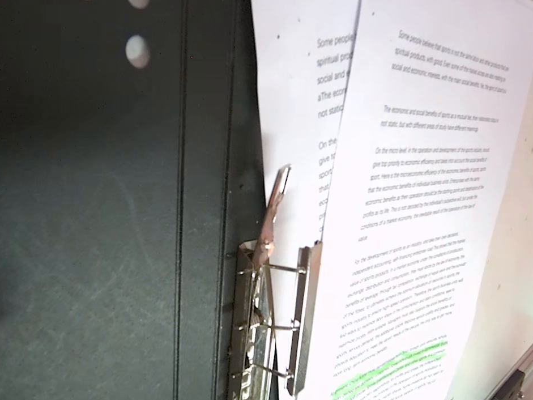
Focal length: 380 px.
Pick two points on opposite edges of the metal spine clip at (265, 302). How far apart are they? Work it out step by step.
Real span ≈ 3.4 cm
Edges: (234, 300), (313, 307)
Span in pixels = √((313 - 234)² + (307 - 300)²) = 79 px
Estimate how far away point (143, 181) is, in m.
0.123
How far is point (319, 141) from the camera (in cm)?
16.7
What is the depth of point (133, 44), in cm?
11.0
